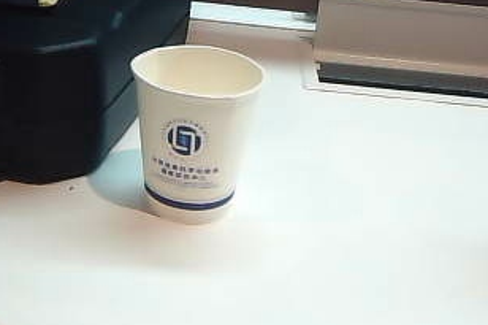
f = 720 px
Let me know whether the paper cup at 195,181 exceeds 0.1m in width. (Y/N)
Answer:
N
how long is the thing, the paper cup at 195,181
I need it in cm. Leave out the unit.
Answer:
10
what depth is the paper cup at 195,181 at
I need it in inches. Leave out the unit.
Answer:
16
